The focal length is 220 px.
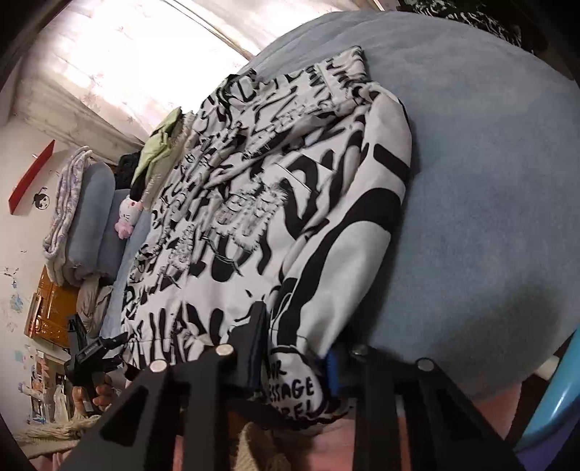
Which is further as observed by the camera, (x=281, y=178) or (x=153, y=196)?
(x=153, y=196)

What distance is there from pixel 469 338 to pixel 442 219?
59 mm

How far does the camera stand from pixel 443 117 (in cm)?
12.0

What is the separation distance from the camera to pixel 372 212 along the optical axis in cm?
9.5

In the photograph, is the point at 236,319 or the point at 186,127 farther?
the point at 186,127

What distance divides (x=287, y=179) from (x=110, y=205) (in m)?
1.226

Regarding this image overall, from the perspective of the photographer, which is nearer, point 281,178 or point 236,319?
point 236,319

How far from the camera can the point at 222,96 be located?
44.5 centimetres

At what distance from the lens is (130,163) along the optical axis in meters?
1.205

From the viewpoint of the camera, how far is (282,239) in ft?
0.486

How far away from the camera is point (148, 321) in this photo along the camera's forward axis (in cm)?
23.8

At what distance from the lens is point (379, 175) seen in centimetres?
10.3

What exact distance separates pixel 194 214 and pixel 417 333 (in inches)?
13.37

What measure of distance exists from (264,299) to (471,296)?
117 millimetres

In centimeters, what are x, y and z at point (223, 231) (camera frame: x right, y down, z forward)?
(-6.5, -1.7, 20.5)

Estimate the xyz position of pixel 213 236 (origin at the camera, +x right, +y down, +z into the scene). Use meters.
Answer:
(-0.078, -0.013, 0.211)

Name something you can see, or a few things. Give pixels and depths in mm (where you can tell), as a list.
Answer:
- pink-and-white plush toy [129,215]: 852 mm
- green cloth [159,144]: 493 mm
- blue-grey pillow [96,217]

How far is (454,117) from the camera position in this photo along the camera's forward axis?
0.113 metres
